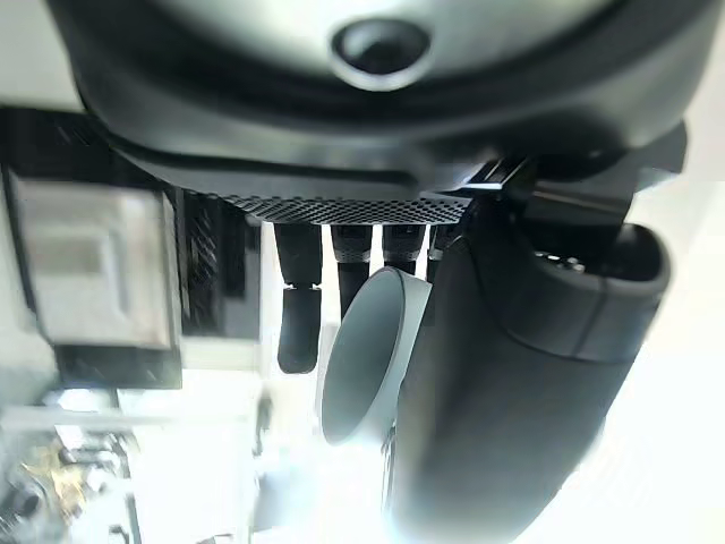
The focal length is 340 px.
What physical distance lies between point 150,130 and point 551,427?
8.4 centimetres

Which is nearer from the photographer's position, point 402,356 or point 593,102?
point 593,102

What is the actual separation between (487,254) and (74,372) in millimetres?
902

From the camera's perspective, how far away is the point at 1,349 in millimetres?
901

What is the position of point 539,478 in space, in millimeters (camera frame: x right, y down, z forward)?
(34, 40, 70)

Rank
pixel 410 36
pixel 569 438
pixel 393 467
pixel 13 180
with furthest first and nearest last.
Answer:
pixel 13 180, pixel 393 467, pixel 569 438, pixel 410 36

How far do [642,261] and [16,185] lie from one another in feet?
2.71

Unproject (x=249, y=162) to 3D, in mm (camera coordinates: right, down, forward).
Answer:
(-21, -21, 57)

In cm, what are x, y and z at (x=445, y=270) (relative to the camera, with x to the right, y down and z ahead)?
(1.3, -0.3, 6.5)

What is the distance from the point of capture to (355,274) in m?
0.17

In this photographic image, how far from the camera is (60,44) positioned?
28.08 inches

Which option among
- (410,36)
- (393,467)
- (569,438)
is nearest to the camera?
(410,36)

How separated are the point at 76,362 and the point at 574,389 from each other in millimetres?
890

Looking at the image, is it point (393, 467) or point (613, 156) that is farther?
point (393, 467)

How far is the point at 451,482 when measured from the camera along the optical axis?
7.4 centimetres

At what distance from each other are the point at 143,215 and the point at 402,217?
2.059 feet

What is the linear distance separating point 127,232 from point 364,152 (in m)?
0.68

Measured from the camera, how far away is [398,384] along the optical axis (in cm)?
10.6

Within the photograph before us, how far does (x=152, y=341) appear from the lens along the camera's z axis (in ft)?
2.20

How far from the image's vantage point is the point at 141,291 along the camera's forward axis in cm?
62.5

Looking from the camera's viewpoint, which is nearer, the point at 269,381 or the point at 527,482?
the point at 527,482

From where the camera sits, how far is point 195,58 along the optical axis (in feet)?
0.14

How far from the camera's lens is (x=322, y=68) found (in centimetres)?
4.4
